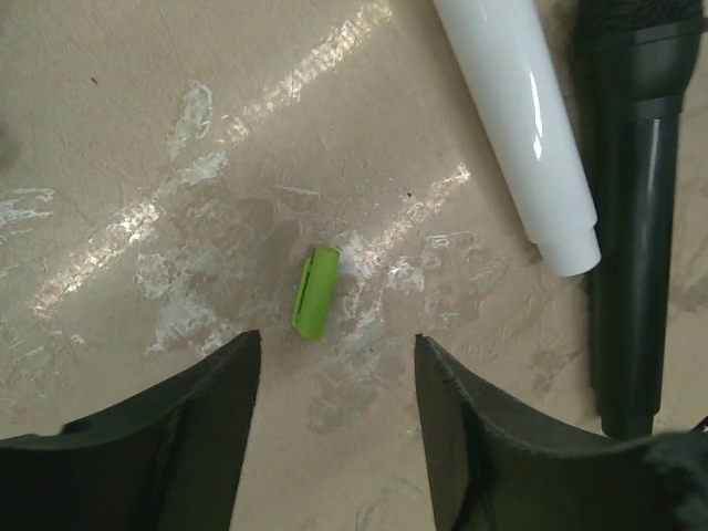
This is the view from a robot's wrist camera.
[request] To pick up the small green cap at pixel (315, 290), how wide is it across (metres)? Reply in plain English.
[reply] The real-world width of the small green cap at pixel (315, 290) is close to 0.015 metres.
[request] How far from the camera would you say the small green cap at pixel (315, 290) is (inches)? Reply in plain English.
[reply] The z-distance from the camera to the small green cap at pixel (315, 290) is 7.5 inches.
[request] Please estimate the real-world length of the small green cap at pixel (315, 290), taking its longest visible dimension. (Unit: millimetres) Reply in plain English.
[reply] Based on the photo, the length of the small green cap at pixel (315, 290) is estimated at 43 millimetres.
